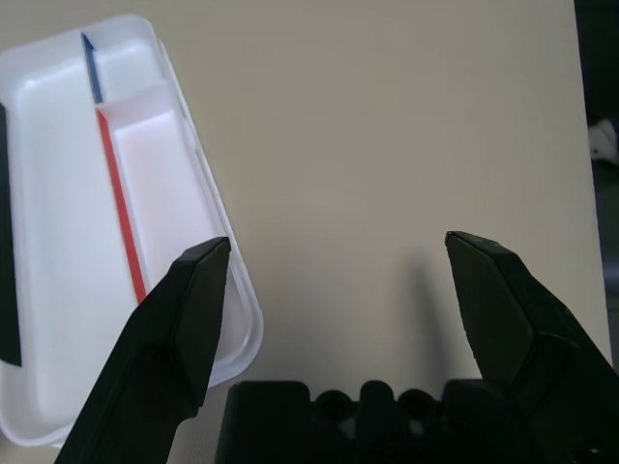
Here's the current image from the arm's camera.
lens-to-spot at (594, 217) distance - 0.152 metres
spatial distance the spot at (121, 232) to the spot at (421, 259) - 0.119 metres
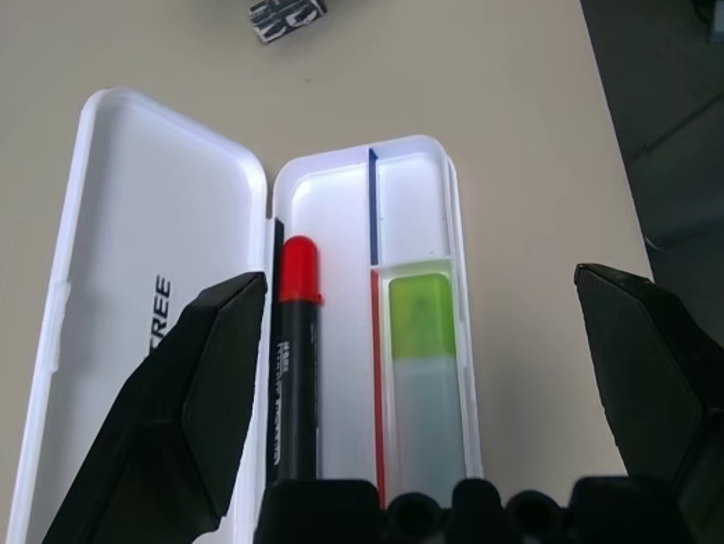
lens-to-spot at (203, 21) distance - 0.339 metres
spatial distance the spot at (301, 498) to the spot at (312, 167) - 0.217 metres
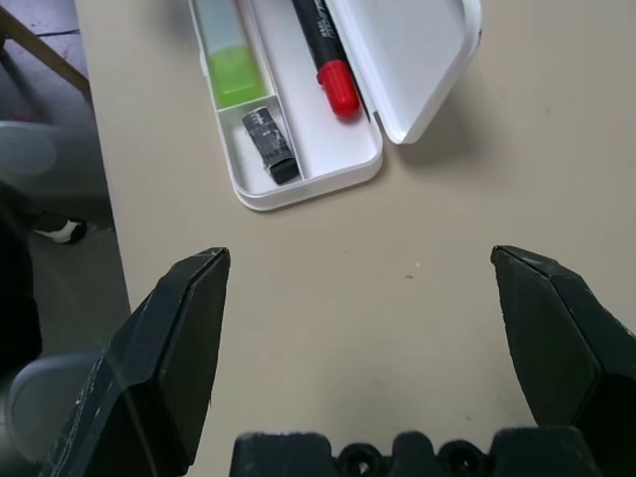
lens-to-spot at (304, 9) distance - 0.285 metres
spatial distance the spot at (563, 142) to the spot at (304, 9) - 0.174 metres
